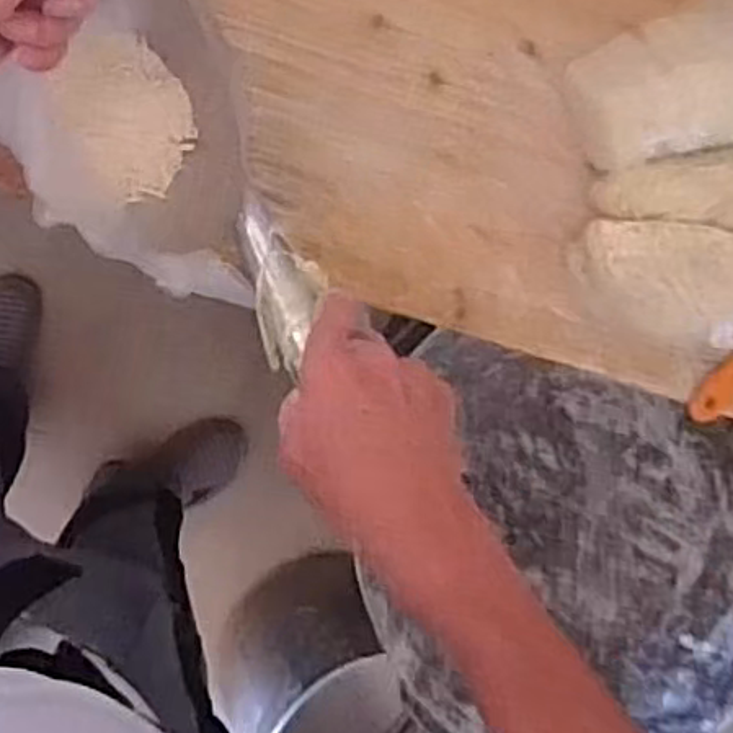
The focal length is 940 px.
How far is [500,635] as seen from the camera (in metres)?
0.472

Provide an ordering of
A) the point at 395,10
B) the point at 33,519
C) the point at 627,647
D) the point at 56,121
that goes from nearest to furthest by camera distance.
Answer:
the point at 56,121 < the point at 395,10 < the point at 627,647 < the point at 33,519

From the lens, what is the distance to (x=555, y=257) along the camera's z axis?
837 mm

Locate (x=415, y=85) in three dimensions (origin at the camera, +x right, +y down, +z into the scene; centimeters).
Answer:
(4.2, -24.0, 78.9)

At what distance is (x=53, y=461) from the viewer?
1443 millimetres

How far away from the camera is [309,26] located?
29.85 inches

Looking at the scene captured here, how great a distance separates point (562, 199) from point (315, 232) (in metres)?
0.212

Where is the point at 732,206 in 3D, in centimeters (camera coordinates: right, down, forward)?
(28.5, -13.4, 80.0)

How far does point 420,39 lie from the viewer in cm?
78.4

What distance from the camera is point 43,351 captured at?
1450mm

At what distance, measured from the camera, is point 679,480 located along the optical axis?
1285mm

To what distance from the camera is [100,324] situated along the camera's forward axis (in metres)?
1.454

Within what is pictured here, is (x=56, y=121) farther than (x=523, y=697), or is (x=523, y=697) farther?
(x=56, y=121)

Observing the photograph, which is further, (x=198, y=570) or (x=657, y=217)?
(x=198, y=570)

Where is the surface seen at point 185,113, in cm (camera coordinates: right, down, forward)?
(-12.5, -17.6, 62.6)

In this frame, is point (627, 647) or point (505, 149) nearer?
point (505, 149)

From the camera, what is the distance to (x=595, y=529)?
51.57 inches

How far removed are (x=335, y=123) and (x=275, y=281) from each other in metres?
0.273

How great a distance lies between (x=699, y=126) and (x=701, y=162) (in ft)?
0.097

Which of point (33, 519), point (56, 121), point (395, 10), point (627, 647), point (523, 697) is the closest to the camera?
point (523, 697)

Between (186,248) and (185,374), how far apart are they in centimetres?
83.8

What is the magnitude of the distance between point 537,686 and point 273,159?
1.474ft

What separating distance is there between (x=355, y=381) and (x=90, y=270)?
41.17 inches
